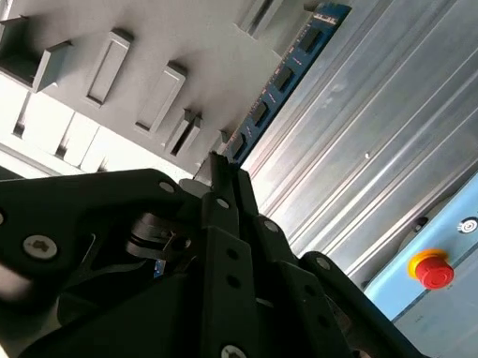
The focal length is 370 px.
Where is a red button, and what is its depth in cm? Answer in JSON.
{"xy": [435, 275], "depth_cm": 32.7}
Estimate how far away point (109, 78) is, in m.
0.29
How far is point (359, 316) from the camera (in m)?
0.10
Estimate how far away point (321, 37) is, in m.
0.15
